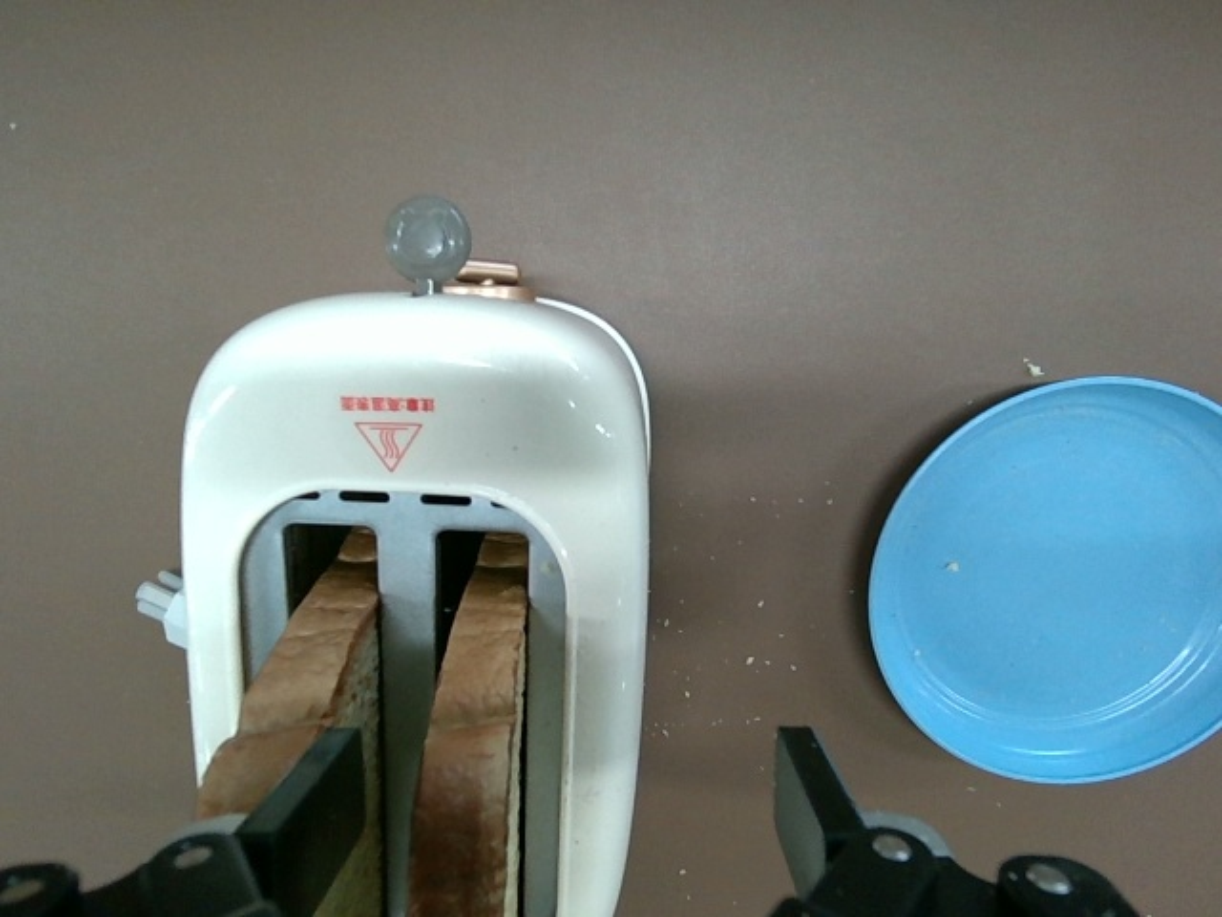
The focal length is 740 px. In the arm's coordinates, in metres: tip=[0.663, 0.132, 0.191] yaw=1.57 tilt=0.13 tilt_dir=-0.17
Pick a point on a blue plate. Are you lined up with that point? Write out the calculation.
Blue plate: pixel (1045, 581)
Going straight down, the gripper lands at: (581, 667)
Offset right in the image ~ 0.213 m
Offset up in the image ~ -0.039 m, after correcting for the viewing angle (in raw pixels, the point is above the landing spot)
Image right, in the arm's axes = (cos(yaw), sin(yaw)) = (cos(1.57), sin(1.57)) = (0.001, 1.000)
Image up, in the arm's axes = (-sin(yaw), cos(yaw)) = (-1.000, 0.001)
Move = offset right * image right + offset up * image up = 0.213 * (0.001, 1.000) + (-0.039) * (-1.000, 0.001) = (0.039, 0.213) m
Goal = tip + move = (0.663, 0.132) + (0.039, 0.213) = (0.702, 0.345) m
Length of the move = sqrt(0.039**2 + 0.213**2) = 0.217 m
Lined up (within 0.02 m)? 0.217 >= 0.02, so no
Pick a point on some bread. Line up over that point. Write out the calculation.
Bread: pixel (316, 682)
Going straight down, the gripper lands at: (581, 667)
Offset right in the image ~ -0.058 m
Offset up in the image ~ 0.014 m, after correcting for the viewing angle (in raw pixels, the point is below the landing spot)
Image right, in the arm's axes = (cos(yaw), sin(yaw)) = (cos(1.57), sin(1.57)) = (0.001, 1.000)
Image up, in the arm's axes = (-sin(yaw), cos(yaw)) = (-1.000, 0.001)
Move = offset right * image right + offset up * image up = -0.058 * (0.001, 1.000) + 0.014 * (-1.000, 0.001) = (-0.014, -0.058) m
Goal = tip + move = (0.663, 0.132) + (-0.014, -0.058) = (0.649, 0.074) m
Length of the move = sqrt((-0.014)**2 + (-0.058)**2) = 0.060 m
Lined up already (within 0.02 m)? 0.060 >= 0.02, so no
